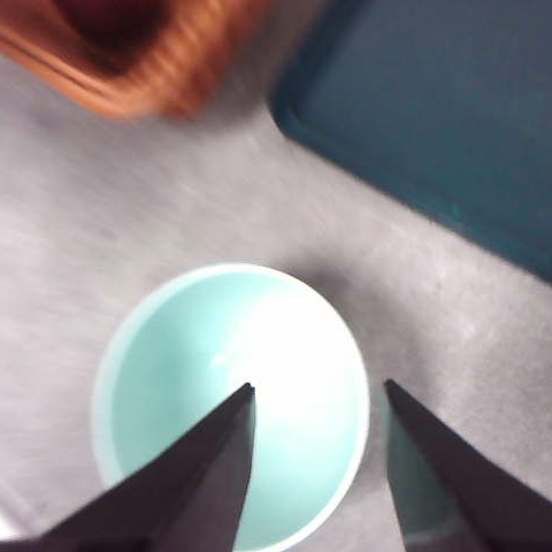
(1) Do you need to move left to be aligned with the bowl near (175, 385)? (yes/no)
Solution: Yes
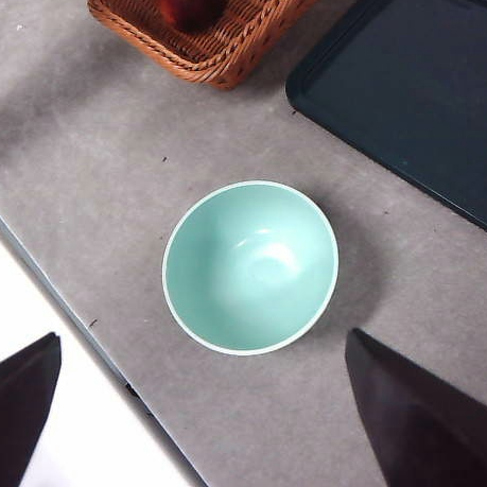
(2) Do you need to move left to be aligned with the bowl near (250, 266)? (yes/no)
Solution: No
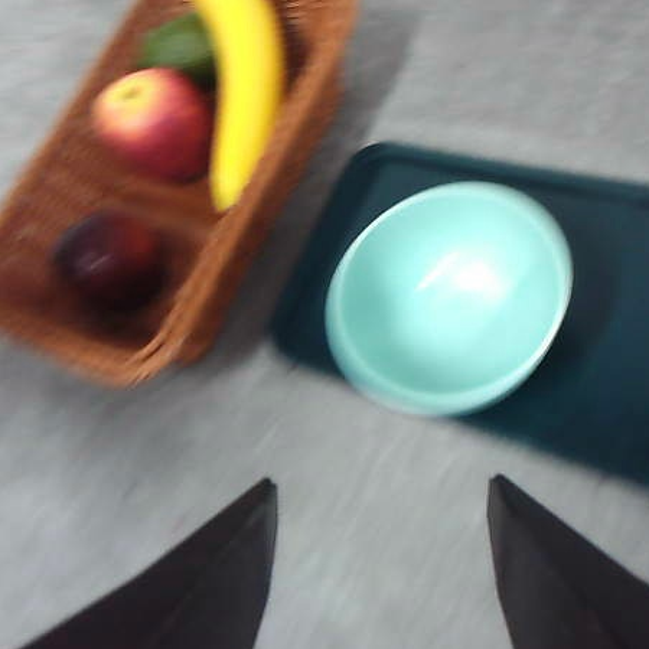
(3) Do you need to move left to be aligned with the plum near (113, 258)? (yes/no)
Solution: Yes
